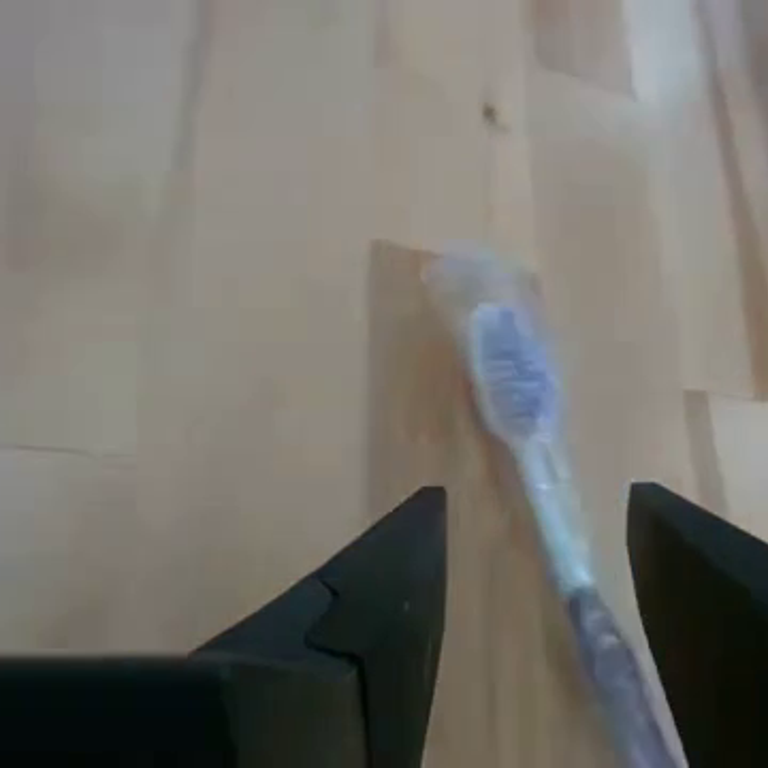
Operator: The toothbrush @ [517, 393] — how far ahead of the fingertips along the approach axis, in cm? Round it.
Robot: 5 centimetres.
